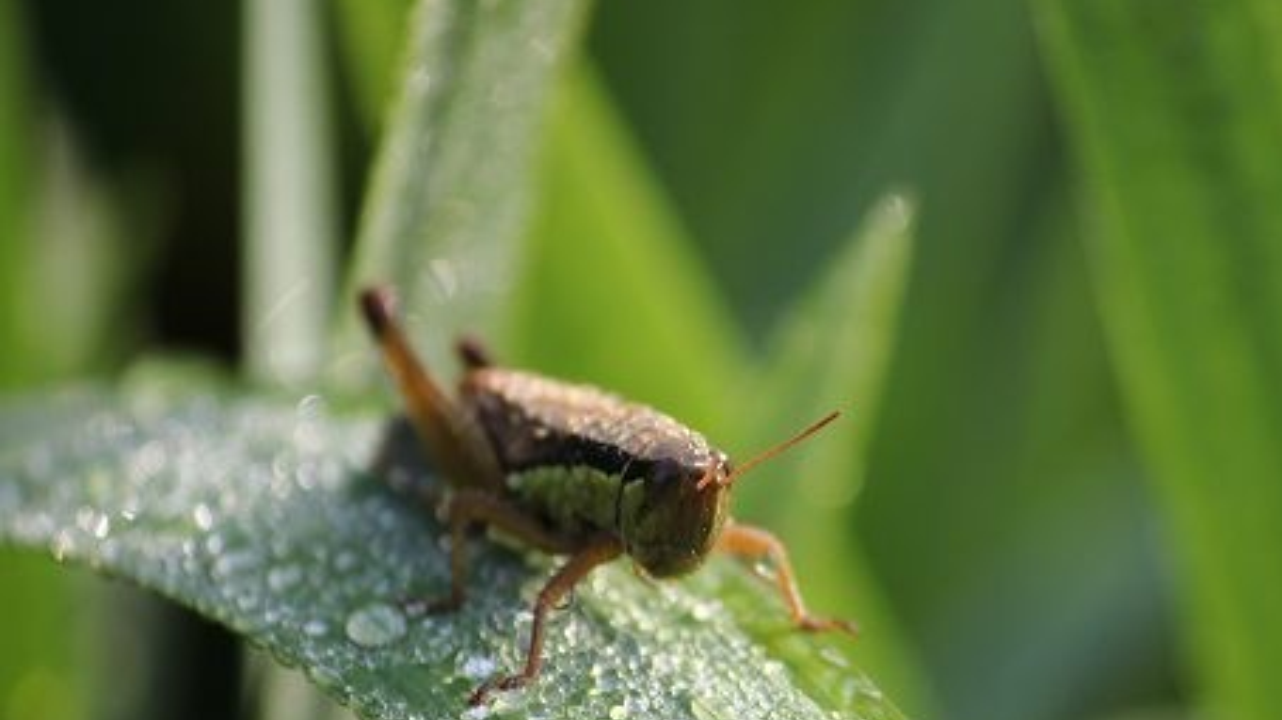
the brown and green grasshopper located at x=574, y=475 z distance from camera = 113 millimetres
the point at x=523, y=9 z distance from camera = 107 millimetres
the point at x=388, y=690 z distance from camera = 94 millimetres
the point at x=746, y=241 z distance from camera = 158 millimetres
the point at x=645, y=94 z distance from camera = 163 millimetres
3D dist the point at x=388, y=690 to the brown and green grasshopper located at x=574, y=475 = 20 millimetres
